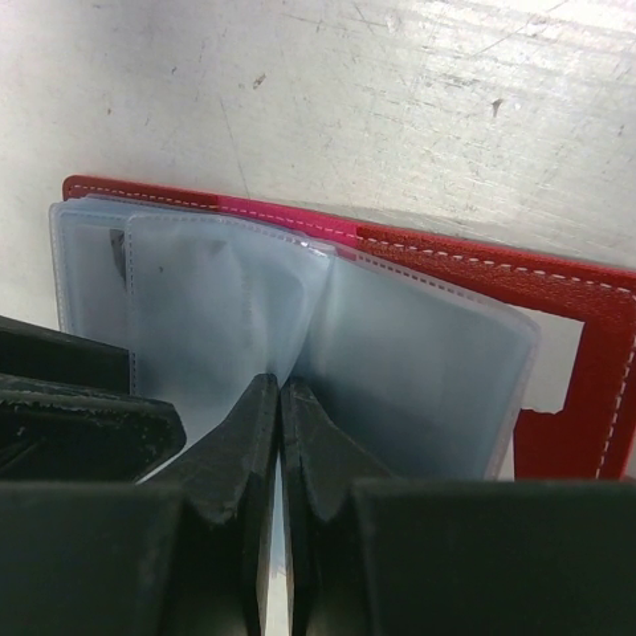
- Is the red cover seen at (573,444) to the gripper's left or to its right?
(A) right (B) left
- A
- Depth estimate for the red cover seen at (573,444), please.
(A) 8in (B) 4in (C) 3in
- B
